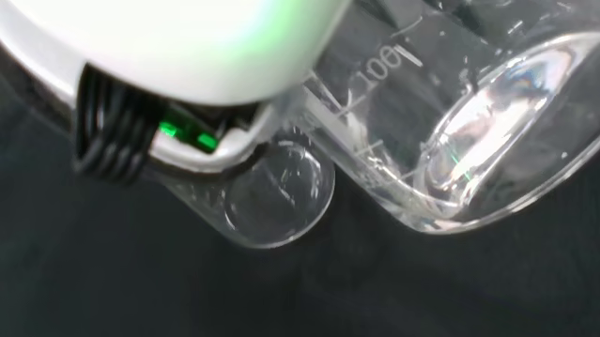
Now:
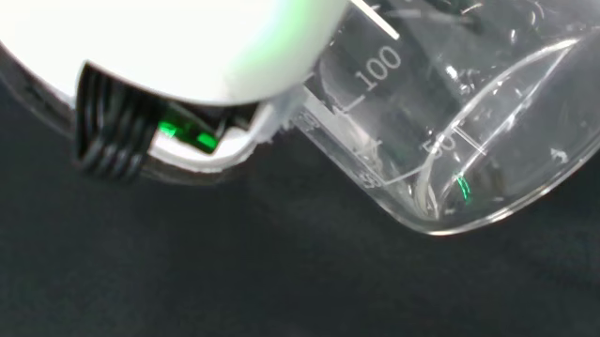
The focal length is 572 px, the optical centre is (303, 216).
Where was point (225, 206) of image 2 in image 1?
[277, 306]
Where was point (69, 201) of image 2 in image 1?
[134, 311]
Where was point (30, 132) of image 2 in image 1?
[105, 250]
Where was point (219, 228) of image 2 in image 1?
[270, 330]
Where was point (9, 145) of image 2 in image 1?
[87, 263]
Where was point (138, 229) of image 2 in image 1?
[194, 335]
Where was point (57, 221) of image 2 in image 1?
[122, 331]
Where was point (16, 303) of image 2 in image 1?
out of view
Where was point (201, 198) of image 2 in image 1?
[254, 300]
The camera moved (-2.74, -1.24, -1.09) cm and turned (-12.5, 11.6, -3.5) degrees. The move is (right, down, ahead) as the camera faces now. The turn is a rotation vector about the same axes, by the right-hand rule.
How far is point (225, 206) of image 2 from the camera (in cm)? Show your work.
Match in image 1: (277, 306)
Lens distortion: small
With the camera's turn undone = (277, 306) rotated by (12.5, -11.6, 3.5) degrees = (157, 175)
Shift in x = 157 - 225 = -68 px
Pixels from centre = 157 - 303 = -146 px
Depth = (focal length * move right - pixels from centre * move ahead) / shift = (572 * (-2.74) - (-146) * (-1.09)) / (-68) = (-1567.28 - 159.14) / (-68) = -1726.42 / (-68) = 25.4 cm
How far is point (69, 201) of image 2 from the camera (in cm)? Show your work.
Match in image 1: (134, 311)
Lens distortion: small
With the camera's turn undone = (134, 311) rotated by (12.5, -11.6, 3.5) degrees = (-2, 173)
Shift in x = -2 - 69 = -71 px
Pixels from centre = -2 - 303 = -305 px
Depth = (focal length * move right - pixels from centre * move ahead) / shift = (572 * (-2.74) - (-305) * (-1.09)) / (-71) = (-1567.28 - 332.45) / (-71) = -1899.73 / (-71) = 26.8 cm
